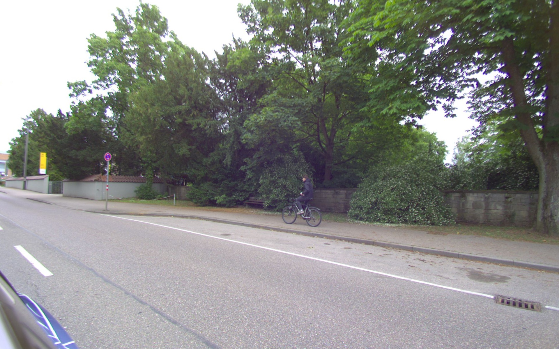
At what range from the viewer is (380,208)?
1161 cm

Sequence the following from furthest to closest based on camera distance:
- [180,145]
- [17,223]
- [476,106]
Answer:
1. [180,145]
2. [476,106]
3. [17,223]

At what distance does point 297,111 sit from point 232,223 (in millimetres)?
5134

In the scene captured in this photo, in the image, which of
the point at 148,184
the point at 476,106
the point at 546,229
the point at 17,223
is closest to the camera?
the point at 546,229

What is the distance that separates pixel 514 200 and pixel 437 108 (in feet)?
15.1

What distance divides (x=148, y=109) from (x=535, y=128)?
1668 cm

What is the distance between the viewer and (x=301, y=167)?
1706 centimetres

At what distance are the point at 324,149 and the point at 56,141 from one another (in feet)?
71.8

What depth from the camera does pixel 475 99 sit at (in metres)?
14.2

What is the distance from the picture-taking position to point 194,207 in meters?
18.8

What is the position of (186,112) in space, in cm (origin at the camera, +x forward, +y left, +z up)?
(1828, 557, 377)

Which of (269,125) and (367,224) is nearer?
(367,224)

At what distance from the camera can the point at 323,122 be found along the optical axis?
16.9 meters

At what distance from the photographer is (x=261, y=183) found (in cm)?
1469

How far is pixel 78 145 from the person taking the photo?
23453mm

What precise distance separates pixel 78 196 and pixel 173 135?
13.7 m

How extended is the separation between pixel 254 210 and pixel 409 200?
833 centimetres

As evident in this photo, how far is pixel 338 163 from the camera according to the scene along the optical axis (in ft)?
58.3

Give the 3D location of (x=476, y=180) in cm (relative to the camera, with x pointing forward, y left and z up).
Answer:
(1221, -845, -28)

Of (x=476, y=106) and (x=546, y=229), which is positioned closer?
(x=546, y=229)

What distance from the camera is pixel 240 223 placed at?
37.2ft

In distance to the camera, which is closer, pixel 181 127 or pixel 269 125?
pixel 269 125

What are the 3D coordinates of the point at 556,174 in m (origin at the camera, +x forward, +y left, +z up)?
(8.85, -8.57, -0.03)
